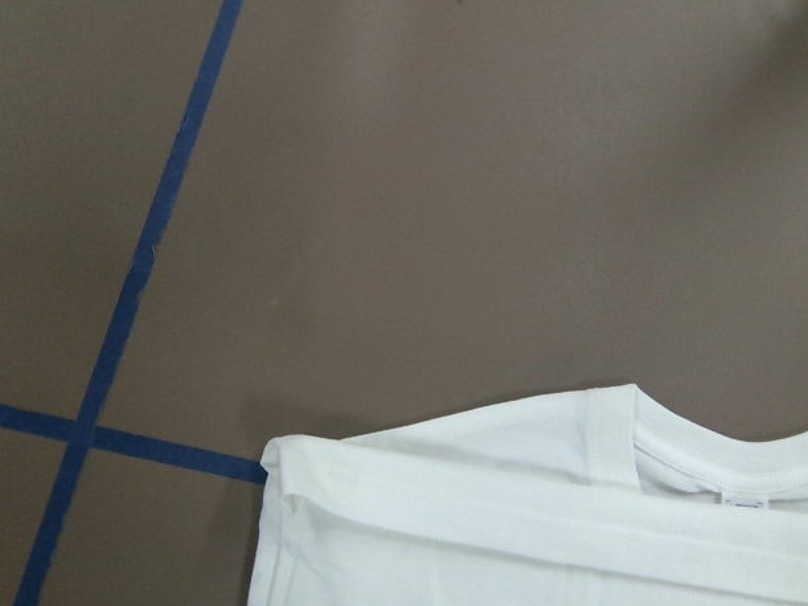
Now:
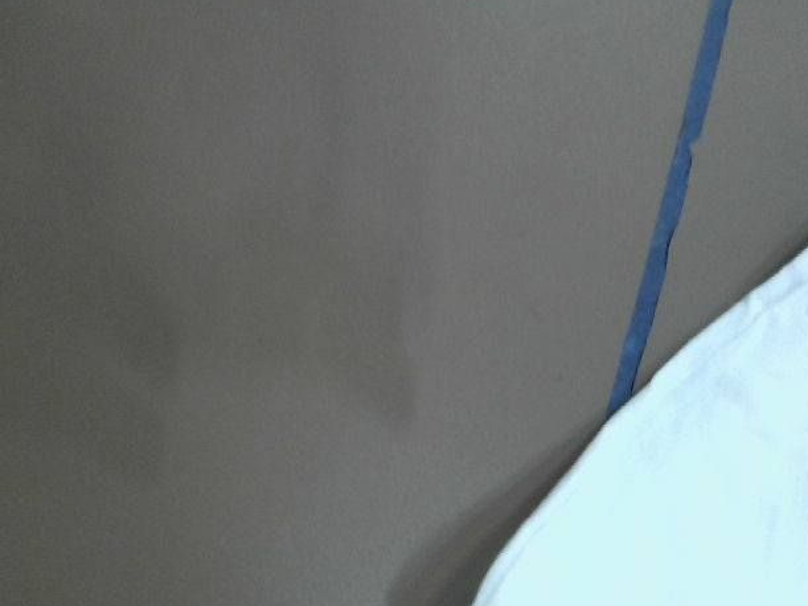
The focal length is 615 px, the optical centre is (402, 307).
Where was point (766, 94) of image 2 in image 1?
out of view
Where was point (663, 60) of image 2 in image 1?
out of view
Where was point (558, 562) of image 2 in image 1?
out of view
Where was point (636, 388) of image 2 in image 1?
out of view
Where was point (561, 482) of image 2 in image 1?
out of view
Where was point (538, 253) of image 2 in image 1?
out of view
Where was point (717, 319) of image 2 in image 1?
out of view
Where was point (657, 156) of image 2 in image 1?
out of view
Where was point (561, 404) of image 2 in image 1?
out of view
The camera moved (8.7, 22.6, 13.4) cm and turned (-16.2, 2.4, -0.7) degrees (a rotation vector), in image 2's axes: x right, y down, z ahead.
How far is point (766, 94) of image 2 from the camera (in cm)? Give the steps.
In image 1: out of view, so can't triangulate
Depth by eye ≈ 24.5 cm
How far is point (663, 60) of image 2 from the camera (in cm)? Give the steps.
In image 1: out of view, so can't triangulate
Depth by eye ≈ 23.4 cm
